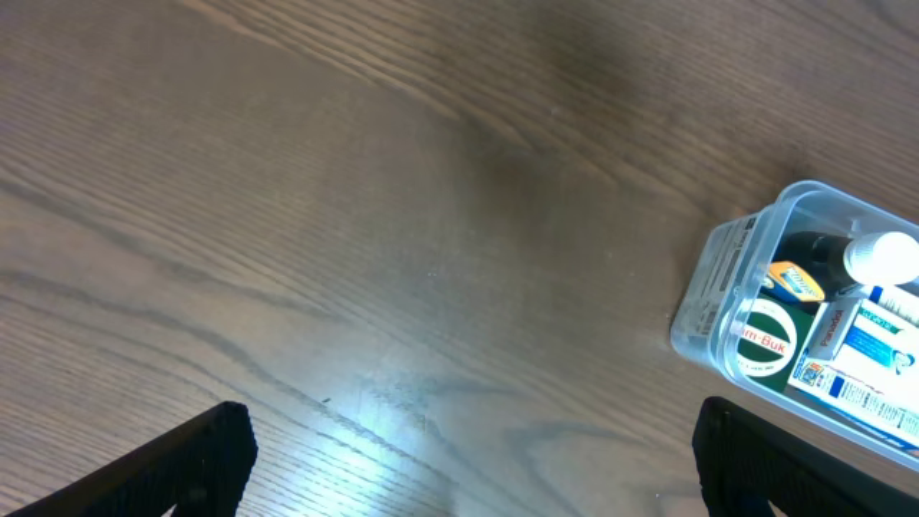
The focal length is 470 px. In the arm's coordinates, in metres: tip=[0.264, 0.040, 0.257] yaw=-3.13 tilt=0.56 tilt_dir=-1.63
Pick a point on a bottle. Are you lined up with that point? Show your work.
Bottle: pixel (872, 259)
Spot straight below the gripper: (445, 337)
Error right in the image ~ 0.238 m
Error up in the image ~ 0.053 m
Image right, in the arm's axes = (cos(yaw), sin(yaw)) = (cos(-3.13), sin(-3.13)) = (-1.000, -0.012)
Image up, in the arm's axes = (-sin(yaw), cos(yaw)) = (0.012, -1.000)
Move = error right * image right + error up * image up = 0.238 * (-1.000, -0.012) + 0.053 * (0.012, -1.000) = (-0.237, -0.056) m
Target = tip + move = (0.264, 0.040) + (-0.237, -0.056) = (0.027, -0.016) m
Distance to move = sqrt((-0.237)**2 + (-0.056)**2) = 0.244 m
Lined up (within 0.02 m)? 0.244 >= 0.02, so no
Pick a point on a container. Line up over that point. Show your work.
Container: pixel (814, 207)
Spot straight below the gripper: (445, 337)
Error right in the image ~ 0.229 m
Error up in the image ~ 0.088 m
Image right, in the arm's axes = (cos(yaw), sin(yaw)) = (cos(-3.13), sin(-3.13)) = (-1.000, -0.012)
Image up, in the arm's axes = (-sin(yaw), cos(yaw)) = (0.012, -1.000)
Move = error right * image right + error up * image up = 0.229 * (-1.000, -0.012) + 0.088 * (0.012, -1.000) = (-0.228, -0.091) m
Target = tip + move = (0.264, 0.040) + (-0.228, -0.091) = (0.036, -0.051) m
Distance to move = sqrt((-0.228)**2 + (-0.091)**2) = 0.245 m
Lined up before the move (within 0.02 m)? 0.245 >= 0.02, so no
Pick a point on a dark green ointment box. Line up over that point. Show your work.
Dark green ointment box: pixel (773, 339)
Spot straight below the gripper: (445, 337)
Error right in the image ~ 0.236 m
Error up in the image ~ 0.002 m
Image right, in the arm's axes = (cos(yaw), sin(yaw)) = (cos(-3.13), sin(-3.13)) = (-1.000, -0.012)
Image up, in the arm's axes = (-sin(yaw), cos(yaw)) = (0.012, -1.000)
Move = error right * image right + error up * image up = 0.236 * (-1.000, -0.012) + 0.002 * (0.012, -1.000) = (-0.236, -0.005) m
Target = tip + move = (0.264, 0.040) + (-0.236, -0.005) = (0.028, 0.035) m
Distance to move = sqrt((-0.236)**2 + (-0.005)**2) = 0.236 m
Lined up before the move (within 0.02 m)? 0.236 >= 0.02, so no
